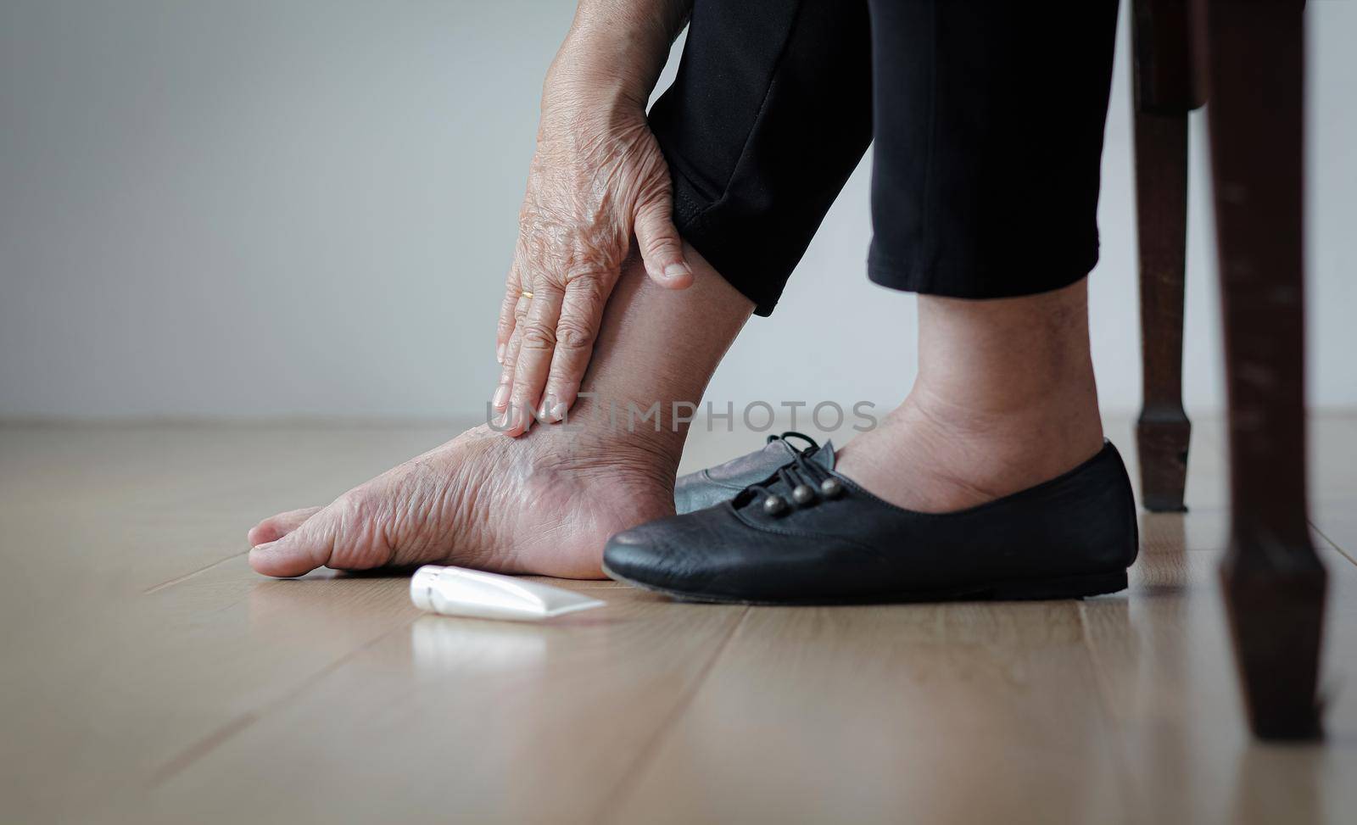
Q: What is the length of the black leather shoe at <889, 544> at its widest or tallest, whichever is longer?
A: It measures roughly 230 mm.
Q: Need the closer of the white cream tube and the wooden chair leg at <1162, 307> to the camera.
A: The closer one is the white cream tube.
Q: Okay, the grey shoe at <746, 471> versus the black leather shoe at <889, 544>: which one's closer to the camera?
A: Going with the black leather shoe.
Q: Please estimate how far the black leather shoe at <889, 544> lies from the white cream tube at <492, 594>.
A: Roughly 173 mm.
